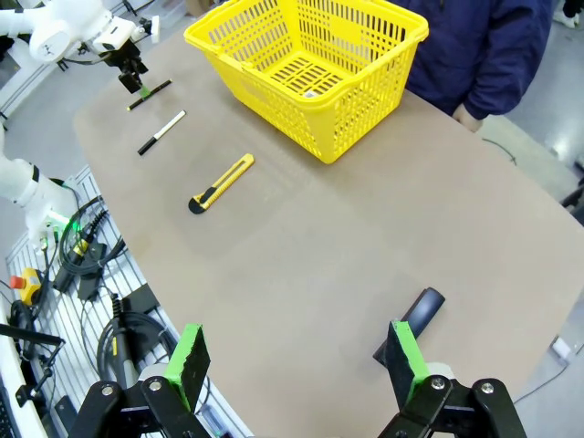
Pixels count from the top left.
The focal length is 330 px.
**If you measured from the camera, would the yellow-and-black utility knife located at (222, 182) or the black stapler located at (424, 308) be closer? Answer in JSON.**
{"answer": "black stapler"}

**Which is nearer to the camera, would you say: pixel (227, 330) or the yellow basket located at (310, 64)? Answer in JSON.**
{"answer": "pixel (227, 330)"}

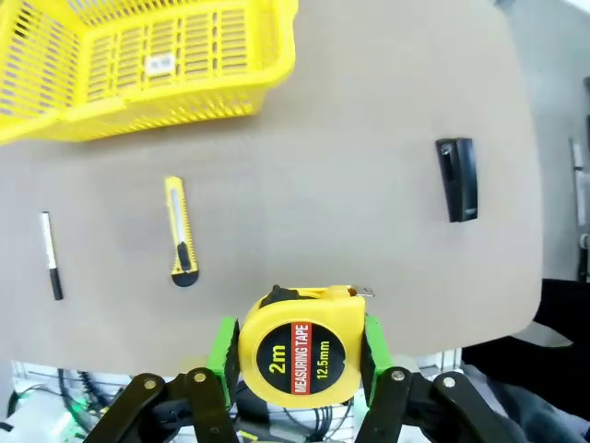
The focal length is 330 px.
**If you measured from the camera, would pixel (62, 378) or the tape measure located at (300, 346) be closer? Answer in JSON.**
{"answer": "tape measure located at (300, 346)"}

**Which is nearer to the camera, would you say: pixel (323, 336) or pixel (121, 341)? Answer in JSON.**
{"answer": "pixel (323, 336)"}

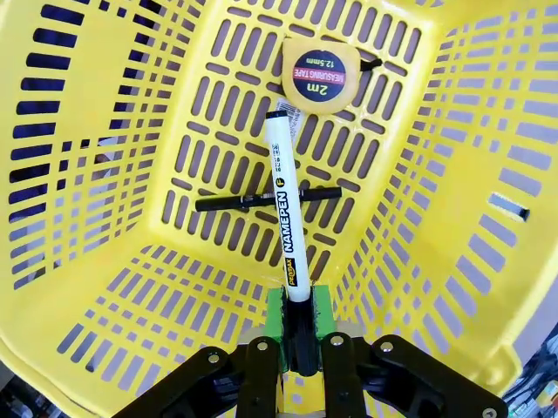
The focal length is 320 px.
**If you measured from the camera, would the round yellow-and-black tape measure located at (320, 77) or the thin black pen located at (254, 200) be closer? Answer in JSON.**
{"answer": "round yellow-and-black tape measure"}

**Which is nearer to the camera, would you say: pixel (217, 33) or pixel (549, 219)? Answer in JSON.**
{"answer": "pixel (549, 219)"}

